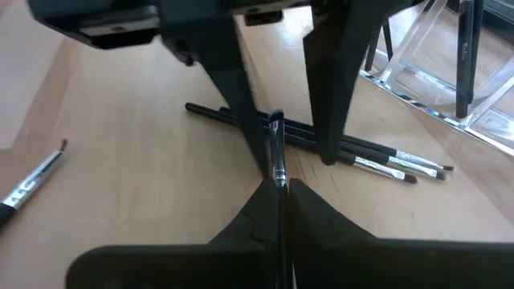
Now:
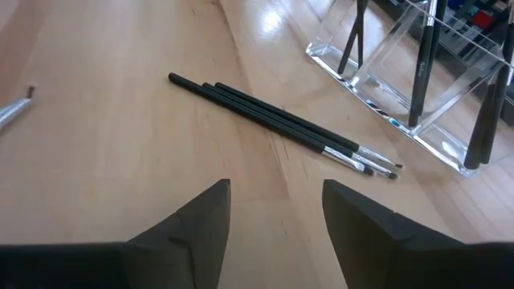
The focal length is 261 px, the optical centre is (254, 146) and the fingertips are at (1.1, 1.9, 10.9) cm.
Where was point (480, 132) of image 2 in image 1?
out of view
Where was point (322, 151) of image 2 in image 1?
[353, 162]
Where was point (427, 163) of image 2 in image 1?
[485, 158]
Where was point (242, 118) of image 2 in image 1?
[263, 139]
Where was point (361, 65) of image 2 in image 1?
[391, 57]
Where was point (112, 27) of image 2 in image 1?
[131, 67]
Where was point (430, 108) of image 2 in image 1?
[485, 92]
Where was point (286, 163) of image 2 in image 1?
[313, 180]
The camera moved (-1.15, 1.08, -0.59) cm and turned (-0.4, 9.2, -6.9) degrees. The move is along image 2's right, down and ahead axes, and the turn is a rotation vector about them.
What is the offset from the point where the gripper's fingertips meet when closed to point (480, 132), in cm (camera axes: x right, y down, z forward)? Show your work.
Same point in image 1: out of view, so can't triangulate
Depth ~ 20.9 cm
Right of the camera ~ 18.3 cm
Down from the camera ~ -1.1 cm
From the fingertips = (right, down, depth) - fingertips = (18.3, -1.1, 20.9) - (1.1, 1.9, 10.9) = (17.2, -3.0, 10.0) cm
Between the fingers? no
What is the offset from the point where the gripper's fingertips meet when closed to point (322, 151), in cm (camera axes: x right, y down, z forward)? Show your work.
Same point in image 1: (353, 162)
Lens distortion: small
Without the rotation = (353, 162) rotated by (0.4, -9.2, 6.9) degrees = (305, 168)
Parallax in x = 305 - 322 = -17 px
Pixels from centre = 305 - 254 = 51 px
Depth = (focal length * move right - pixels from centre * move ahead) / parallax = (261 * (-1.15) - 51 * (-0.59)) / (-17) = (-300.15 - (-30.09)) / (-17) = -270.06 / (-17) = 15.9 cm
Right of the camera = (x - centre x) * depth / focal length = (322 - 254) * 15.9 / 261 = 4.1 cm
Down from the camera = (y - centre y) * depth / focal length = (151 - 146) * 15.9 / 261 = 0.3 cm
From the fingertips = (right, down, depth) - fingertips = (4.1, 0.3, 15.9) - (1.1, 1.9, 10.9) = (3.0, -1.6, 5.0) cm
Between the fingers? no
